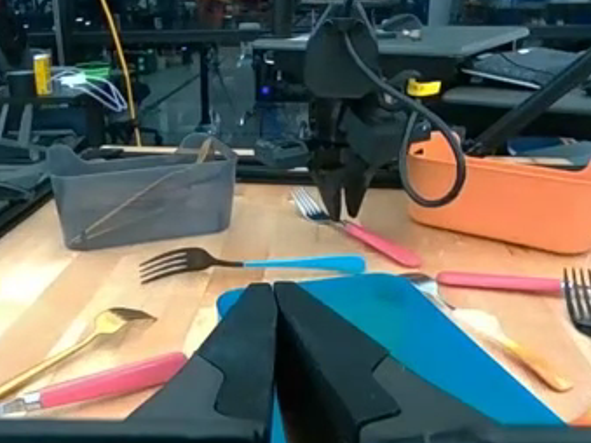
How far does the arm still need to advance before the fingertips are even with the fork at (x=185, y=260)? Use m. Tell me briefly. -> Roughly 0.381 metres.
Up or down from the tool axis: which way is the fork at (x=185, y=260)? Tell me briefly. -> You'd move down.
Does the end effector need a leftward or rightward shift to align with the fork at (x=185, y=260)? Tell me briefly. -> My answer: left.
